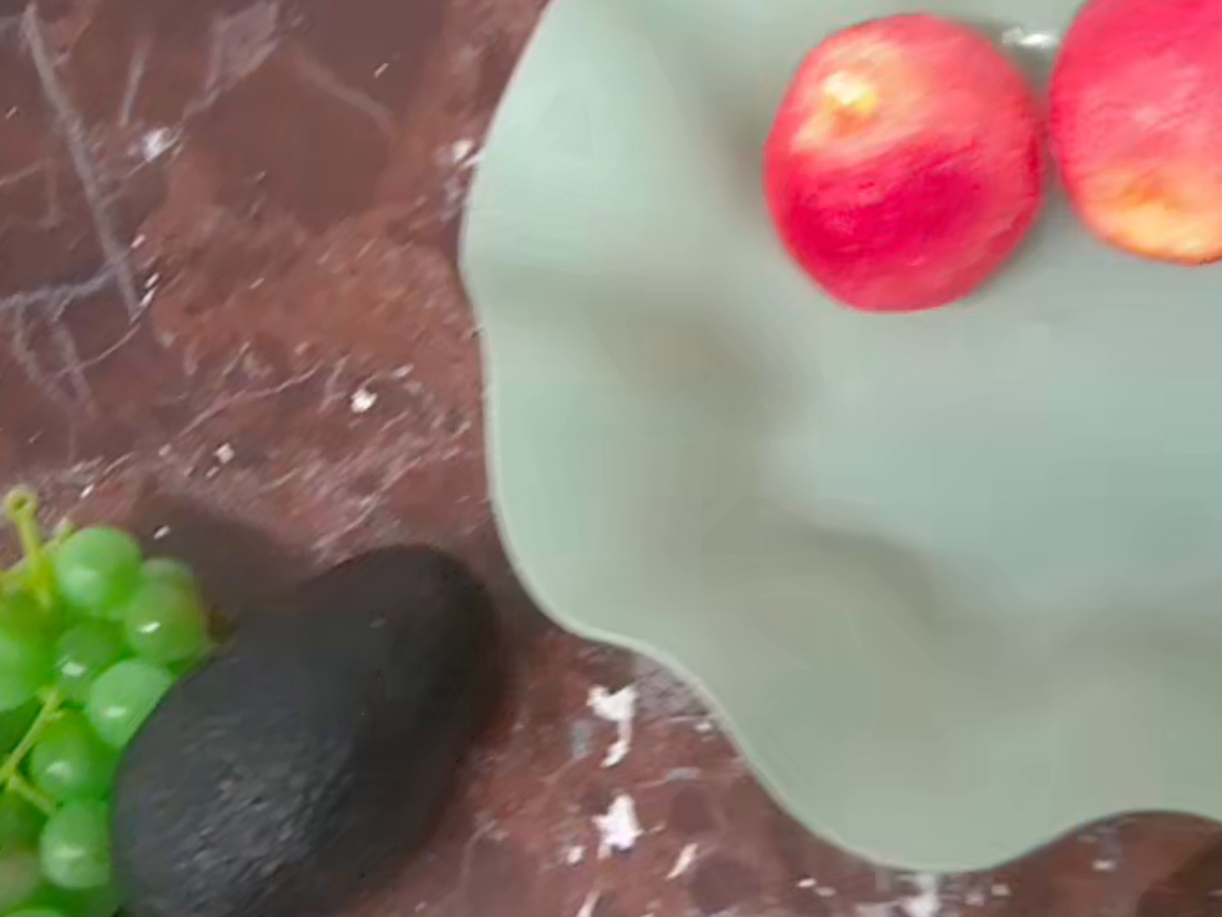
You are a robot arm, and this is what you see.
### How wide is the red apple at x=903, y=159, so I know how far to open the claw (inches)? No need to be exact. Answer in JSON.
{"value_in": 2}

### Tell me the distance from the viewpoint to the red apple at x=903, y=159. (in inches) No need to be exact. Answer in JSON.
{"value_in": 9}

